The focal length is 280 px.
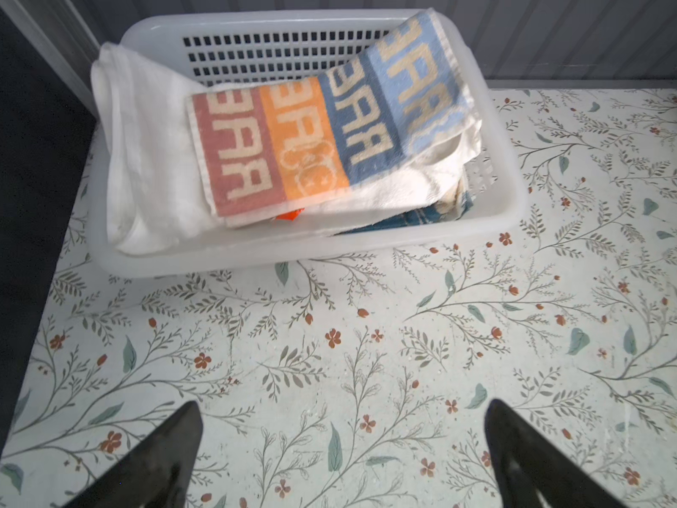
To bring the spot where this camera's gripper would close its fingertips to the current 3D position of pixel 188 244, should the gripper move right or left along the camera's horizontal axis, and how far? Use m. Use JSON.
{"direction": "left", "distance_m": 0.122}

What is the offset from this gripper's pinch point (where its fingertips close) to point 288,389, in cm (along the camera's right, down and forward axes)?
(-4.8, 6.9, 17.8)

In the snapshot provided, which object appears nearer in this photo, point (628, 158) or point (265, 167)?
point (265, 167)

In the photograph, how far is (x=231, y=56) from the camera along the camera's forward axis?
32.5 centimetres

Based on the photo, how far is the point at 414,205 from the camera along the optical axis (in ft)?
0.946

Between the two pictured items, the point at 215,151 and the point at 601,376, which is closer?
the point at 215,151

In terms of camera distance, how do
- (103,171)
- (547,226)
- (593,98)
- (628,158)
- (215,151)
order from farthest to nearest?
(593,98)
(628,158)
(547,226)
(215,151)
(103,171)

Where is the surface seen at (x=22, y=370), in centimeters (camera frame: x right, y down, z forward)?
(-30.3, 10.4, 27.6)

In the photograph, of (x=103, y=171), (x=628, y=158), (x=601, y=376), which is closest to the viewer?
(x=103, y=171)

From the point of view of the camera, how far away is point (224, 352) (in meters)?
0.281

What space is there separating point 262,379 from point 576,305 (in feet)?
1.145

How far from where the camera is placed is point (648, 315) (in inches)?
12.52

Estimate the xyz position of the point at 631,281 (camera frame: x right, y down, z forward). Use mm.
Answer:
(347, 31, 332)

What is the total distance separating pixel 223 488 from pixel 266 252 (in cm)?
19.4

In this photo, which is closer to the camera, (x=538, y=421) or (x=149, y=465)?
(x=149, y=465)

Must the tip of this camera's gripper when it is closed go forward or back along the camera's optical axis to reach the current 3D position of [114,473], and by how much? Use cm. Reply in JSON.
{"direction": "back", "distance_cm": 2.8}

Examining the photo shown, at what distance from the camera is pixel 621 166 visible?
0.397 meters

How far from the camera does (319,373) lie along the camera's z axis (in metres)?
0.278

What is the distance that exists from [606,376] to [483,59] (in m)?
0.437

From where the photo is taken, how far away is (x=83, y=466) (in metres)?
0.242

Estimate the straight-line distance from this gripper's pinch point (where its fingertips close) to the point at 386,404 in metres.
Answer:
0.201

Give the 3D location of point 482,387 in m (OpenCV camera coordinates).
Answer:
(0.144, 0.124, 0.281)

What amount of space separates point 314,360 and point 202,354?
0.358 ft

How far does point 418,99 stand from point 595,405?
0.332m

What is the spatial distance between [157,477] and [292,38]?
0.372 meters

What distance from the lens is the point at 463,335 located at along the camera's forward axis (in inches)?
11.77

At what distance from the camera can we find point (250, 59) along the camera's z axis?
12.90 inches
